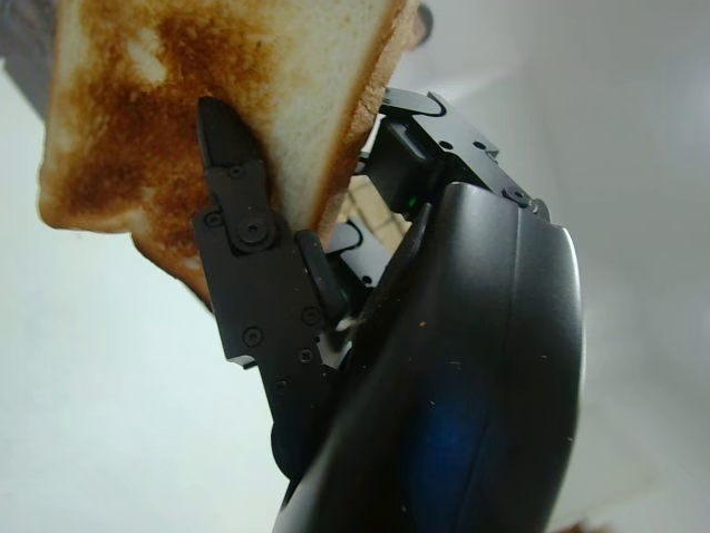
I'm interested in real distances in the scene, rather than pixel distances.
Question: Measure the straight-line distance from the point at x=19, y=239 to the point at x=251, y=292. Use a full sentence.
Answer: Between the point at x=19, y=239 and the point at x=251, y=292, the distance is 0.403m.

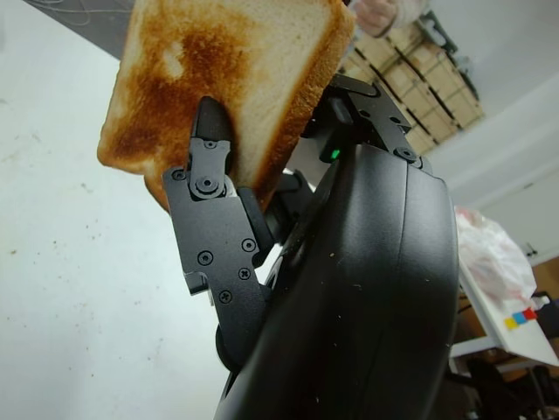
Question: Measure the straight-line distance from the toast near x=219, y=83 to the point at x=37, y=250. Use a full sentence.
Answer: Between the toast near x=219, y=83 and the point at x=37, y=250, the distance is 0.223m.

